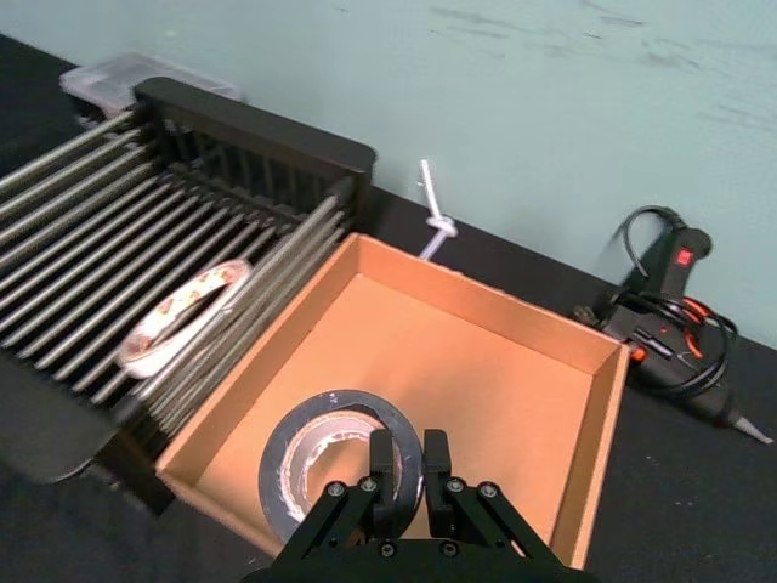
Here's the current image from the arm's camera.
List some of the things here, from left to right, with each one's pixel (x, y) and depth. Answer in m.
- black metal dish rack: [96, 230], 0.381 m
- clear plastic container: [107, 86], 0.453 m
- brown cardboard box: [526, 397], 0.313 m

